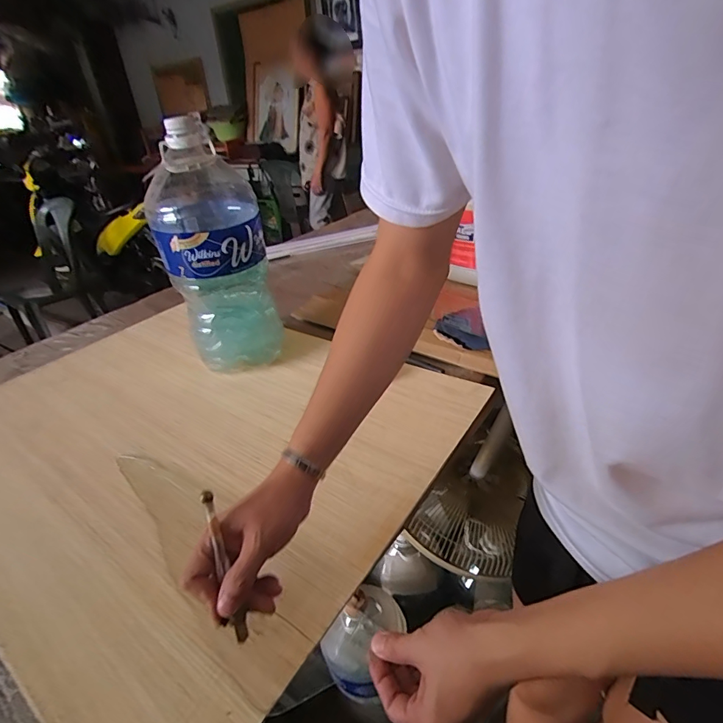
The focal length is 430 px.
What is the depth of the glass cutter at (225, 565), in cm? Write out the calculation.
Edge pixels: (201, 491), (245, 640)
True span across the view ≈ 13.1 cm
Span in pixels = sqrt((245 - 201)^2 + (640 - 491)^2) = 155 px
Distance from the camera = focal length * true span / span in pixels = 430 * 13.1 / 155 = 36.3 cm
